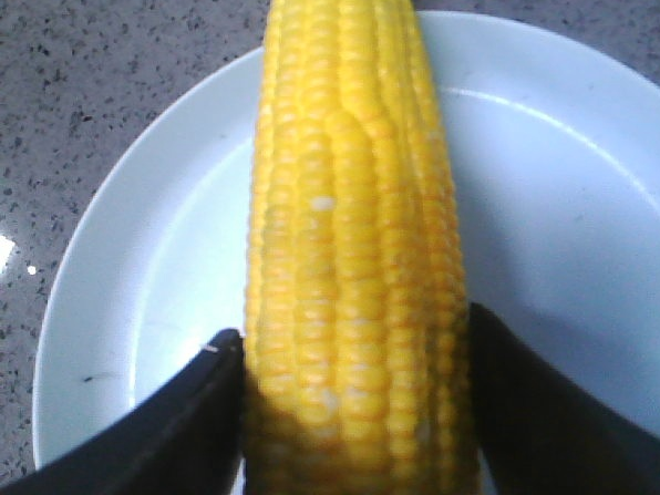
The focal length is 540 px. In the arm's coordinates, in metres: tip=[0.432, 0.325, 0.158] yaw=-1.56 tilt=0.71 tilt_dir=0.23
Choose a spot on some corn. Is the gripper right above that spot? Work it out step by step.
Corn: pixel (358, 411)
Going straight down, the gripper lands at: (364, 366)
Offset right in the picture ~ 0.002 m
Offset up in the picture ~ -0.009 m
Picture right, in the arm's axes = (cos(yaw), sin(yaw)) = (cos(-1.56), sin(-1.56)) = (0.011, -1.000)
Picture up, in the arm's axes = (-sin(yaw), cos(yaw)) = (1.000, 0.011)
Move = offset right * picture right + offset up * picture up = 0.002 * (0.011, -1.000) + (-0.009) * (1.000, 0.011) = (-0.009, -0.002) m
New position = tip + move = (0.432, 0.325) + (-0.009, -0.002) = (0.423, 0.323) m
Distance to move = sqrt((-0.009)**2 + (-0.002)**2) = 0.009 m
Lined up (within 0.02 m)? 0.009 < 0.02, so yes
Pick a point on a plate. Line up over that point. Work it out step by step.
Plate: pixel (579, 163)
Going straight down, the gripper lands at: (364, 366)
Offset right in the picture ~ 0.056 m
Offset up in the picture ~ 0.052 m
Picture right, in the arm's axes = (cos(yaw), sin(yaw)) = (cos(-1.56), sin(-1.56)) = (0.011, -1.000)
Picture up, in the arm's axes = (-sin(yaw), cos(yaw)) = (1.000, 0.011)
Move = offset right * picture right + offset up * picture up = 0.056 * (0.011, -1.000) + 0.052 * (1.000, 0.011) = (0.053, -0.055) m
New position = tip + move = (0.432, 0.325) + (0.053, -0.055) = (0.485, 0.270) m
Distance to move = sqrt(0.053**2 + (-0.055)**2) = 0.076 m
Lined up to begin with (within 0.02 m)? 0.076 >= 0.02, so no
